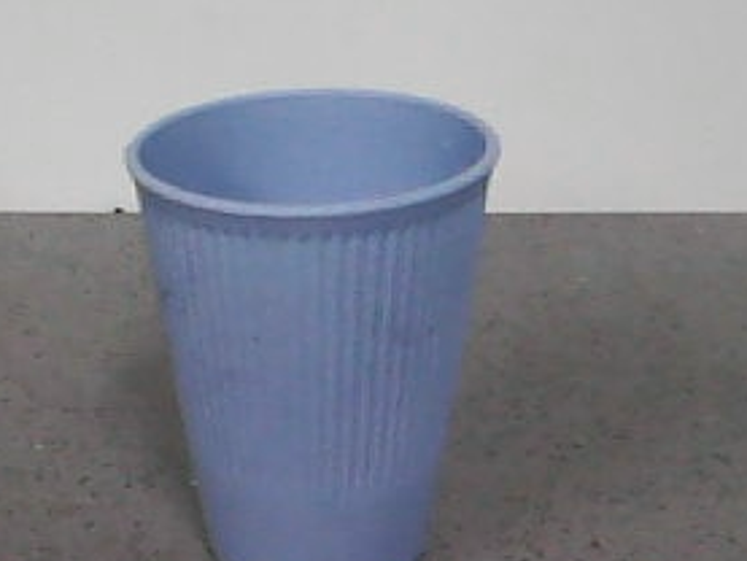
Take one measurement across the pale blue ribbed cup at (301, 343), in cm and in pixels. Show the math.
True size ~ 6.8 cm
Opposite edges: (175, 371), (471, 308)
Size in the image = sqrt((471 - 175)**2 + (371 - 308)**2) = 303 px
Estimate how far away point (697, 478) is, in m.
0.362
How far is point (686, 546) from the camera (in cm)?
33.5
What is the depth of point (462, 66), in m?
0.504
